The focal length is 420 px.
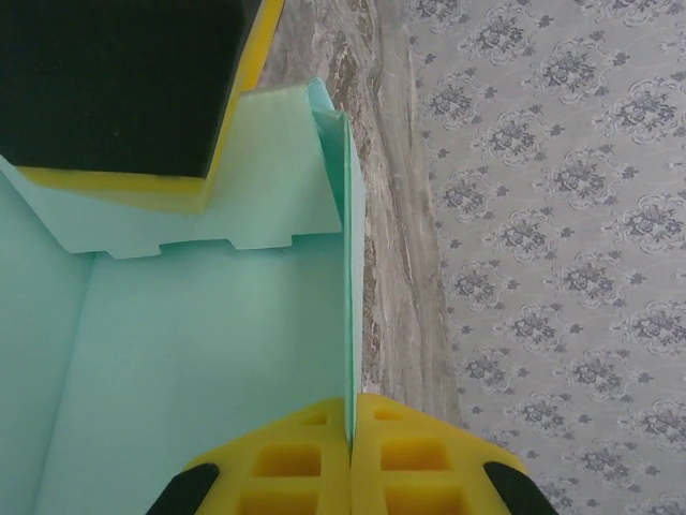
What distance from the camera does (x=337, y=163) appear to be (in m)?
0.106

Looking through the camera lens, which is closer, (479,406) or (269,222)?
(269,222)

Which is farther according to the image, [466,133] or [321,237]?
[466,133]

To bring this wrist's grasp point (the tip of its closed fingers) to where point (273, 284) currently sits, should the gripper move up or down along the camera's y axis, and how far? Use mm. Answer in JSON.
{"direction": "up", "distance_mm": 27}

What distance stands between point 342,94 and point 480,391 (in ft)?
1.408

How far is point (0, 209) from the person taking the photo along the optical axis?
0.390 ft

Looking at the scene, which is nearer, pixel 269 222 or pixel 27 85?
pixel 27 85

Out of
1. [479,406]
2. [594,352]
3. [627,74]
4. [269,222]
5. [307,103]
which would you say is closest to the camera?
[307,103]

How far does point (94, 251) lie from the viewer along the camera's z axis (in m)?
0.144

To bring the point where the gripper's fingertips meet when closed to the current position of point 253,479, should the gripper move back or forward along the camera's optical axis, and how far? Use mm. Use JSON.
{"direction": "back", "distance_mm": 33}

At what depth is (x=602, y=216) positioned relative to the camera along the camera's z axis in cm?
46.2

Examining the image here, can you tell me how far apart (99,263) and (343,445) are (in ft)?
0.378

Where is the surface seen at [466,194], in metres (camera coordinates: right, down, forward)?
(0.153, -0.079, 0.524)

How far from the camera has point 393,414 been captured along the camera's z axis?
0.081 m

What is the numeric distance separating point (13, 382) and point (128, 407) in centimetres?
3.2

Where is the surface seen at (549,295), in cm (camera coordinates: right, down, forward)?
(24.7, 4.5, 50.3)

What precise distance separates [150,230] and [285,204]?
4.4 centimetres

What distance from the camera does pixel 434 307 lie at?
49.3 cm

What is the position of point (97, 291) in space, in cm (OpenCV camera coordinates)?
(-8.3, 1.1, 13.9)

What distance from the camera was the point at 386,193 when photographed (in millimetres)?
394

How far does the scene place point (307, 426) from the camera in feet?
0.250

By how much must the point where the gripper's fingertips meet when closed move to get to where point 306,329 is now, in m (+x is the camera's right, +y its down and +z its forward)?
(-0.012, -0.014, 0.030)

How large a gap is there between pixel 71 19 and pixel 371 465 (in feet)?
0.257

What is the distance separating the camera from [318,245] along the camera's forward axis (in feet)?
0.422

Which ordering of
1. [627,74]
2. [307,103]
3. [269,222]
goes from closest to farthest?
[307,103] → [269,222] → [627,74]

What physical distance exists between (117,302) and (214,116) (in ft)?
0.309

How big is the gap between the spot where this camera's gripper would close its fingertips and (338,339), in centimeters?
3.0
